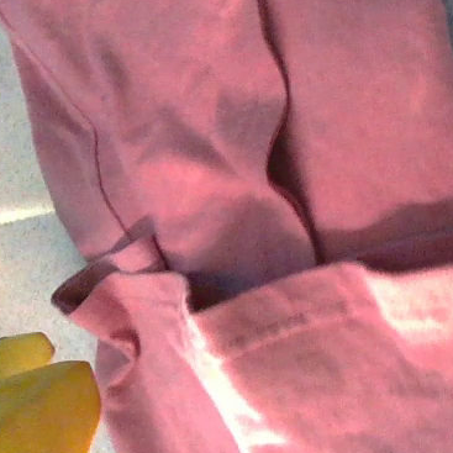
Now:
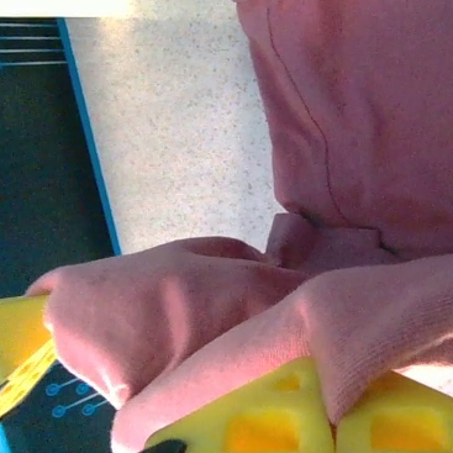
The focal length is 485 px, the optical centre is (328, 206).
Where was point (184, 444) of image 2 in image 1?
on the gripper
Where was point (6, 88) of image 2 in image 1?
out of view
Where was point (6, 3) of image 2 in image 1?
out of view
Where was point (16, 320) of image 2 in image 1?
out of view
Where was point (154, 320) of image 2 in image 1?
out of view
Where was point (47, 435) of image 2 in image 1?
out of view
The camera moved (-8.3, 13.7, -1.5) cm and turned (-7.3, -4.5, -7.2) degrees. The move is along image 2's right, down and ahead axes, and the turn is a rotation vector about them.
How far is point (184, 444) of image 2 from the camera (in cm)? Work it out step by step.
In image 1: it moves with the camera, so can't triangulate
Depth by eye ≈ 6.2 cm
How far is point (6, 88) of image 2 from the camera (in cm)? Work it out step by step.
In image 1: out of view, so can't triangulate
Depth by eye ≈ 68.5 cm
